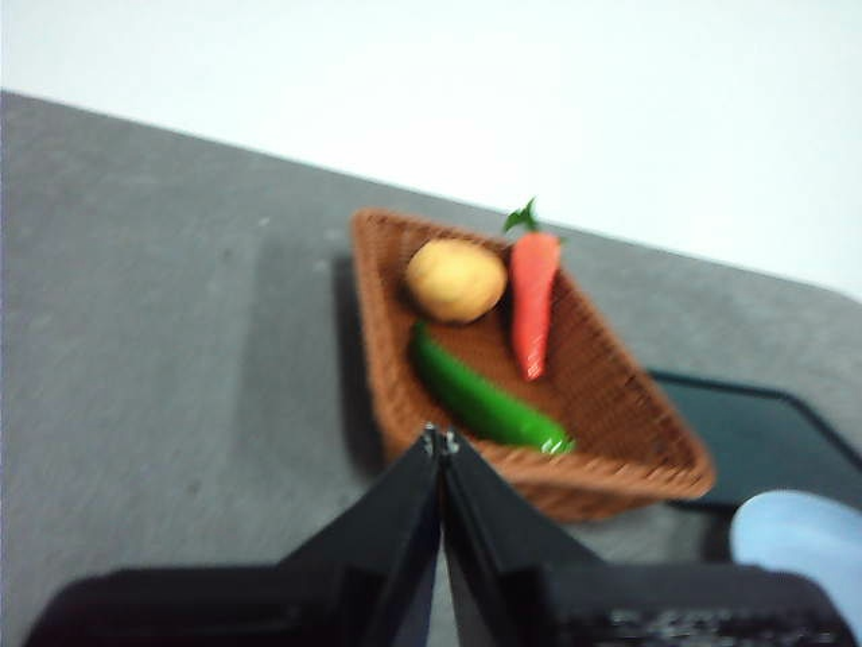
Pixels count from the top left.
**Which side of the image centre is crowded by the brown wicker basket at (633,429), left or right?**
right

**In a coordinate system for this image where y increases upward, would the red-orange carrot get a lower y value than the dark-green pepper at (485,401)?**
no

**If you push the brown wicker basket at (633,429) toward the centre of the photo, on which side of it are you, right or left?**
right

